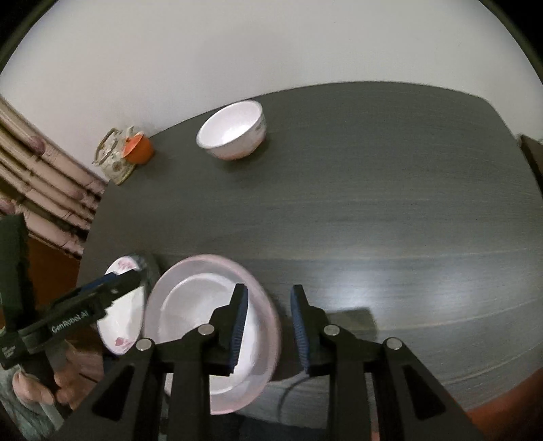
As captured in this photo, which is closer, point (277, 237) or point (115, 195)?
point (277, 237)

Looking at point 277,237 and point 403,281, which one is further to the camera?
point 277,237

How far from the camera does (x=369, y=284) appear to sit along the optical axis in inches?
8.52

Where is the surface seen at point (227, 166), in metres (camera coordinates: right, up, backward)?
(-0.076, 0.127, -0.363)

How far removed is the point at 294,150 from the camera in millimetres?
325

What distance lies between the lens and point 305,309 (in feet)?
0.31

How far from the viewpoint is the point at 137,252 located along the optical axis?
1.203ft

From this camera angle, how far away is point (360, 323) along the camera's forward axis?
0.667 ft

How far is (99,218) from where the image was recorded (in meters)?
0.51

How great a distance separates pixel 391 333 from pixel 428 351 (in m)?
0.06

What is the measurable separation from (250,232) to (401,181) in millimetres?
229

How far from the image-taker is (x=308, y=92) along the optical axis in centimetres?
38.2

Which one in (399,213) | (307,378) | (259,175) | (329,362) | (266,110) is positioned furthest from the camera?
(266,110)

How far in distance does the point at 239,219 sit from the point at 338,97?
32.7 cm

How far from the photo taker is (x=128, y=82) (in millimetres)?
359

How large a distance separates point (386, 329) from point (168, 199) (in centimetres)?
43.1

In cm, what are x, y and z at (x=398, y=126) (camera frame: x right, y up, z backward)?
(22.6, 19.2, -27.8)

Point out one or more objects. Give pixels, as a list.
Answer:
- plate (261, 299)
- bowl (193, 312)
